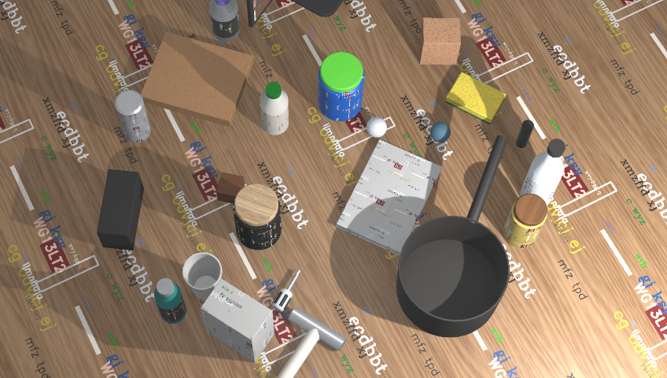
Estimate depth: the block at (120, 209). (Unit: feet) Roughly is fine. Format: JSON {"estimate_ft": 8}
Please determine how far apart the box at (237, 320) and the cylinder at (525, 133) are. (Unit: feet) Roughly is fine. Format: JSON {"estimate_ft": 2}
Distance of the cylinder at (525, 133) from the lens, in feet? Roughly is fine. Format: JSON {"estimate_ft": 8}
For this image, determine the depth of the sponge at (475, 98). (Unit: feet) Roughly is fine. Format: JSON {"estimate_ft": 8}
How far away does the box at (237, 320) sit from the point where this was shot, in feet? Roughly is fine. Format: JSON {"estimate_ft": 7}
